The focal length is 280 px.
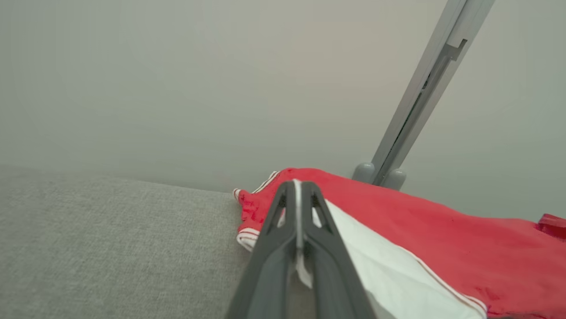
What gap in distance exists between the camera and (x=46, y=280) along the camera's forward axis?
15.1cm

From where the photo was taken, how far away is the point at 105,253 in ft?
0.562

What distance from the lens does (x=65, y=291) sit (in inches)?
5.82

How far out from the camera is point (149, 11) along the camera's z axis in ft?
1.171

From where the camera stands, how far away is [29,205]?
0.191m

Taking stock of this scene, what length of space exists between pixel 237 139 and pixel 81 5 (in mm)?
254

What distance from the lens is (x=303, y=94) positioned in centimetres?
41.4

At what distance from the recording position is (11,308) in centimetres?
13.5

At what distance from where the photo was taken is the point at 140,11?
0.358 metres

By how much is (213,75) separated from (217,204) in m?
0.232

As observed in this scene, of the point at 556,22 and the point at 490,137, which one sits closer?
the point at 556,22

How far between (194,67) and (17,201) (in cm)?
25.8

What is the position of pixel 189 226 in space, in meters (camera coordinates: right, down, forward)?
(-0.065, 0.047, 0.201)

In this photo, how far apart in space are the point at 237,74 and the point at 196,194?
220mm

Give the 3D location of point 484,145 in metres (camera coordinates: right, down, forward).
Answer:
(0.352, -0.025, 0.467)

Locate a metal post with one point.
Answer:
[433, 75]

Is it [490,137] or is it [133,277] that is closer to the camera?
[133,277]

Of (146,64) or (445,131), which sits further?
(445,131)
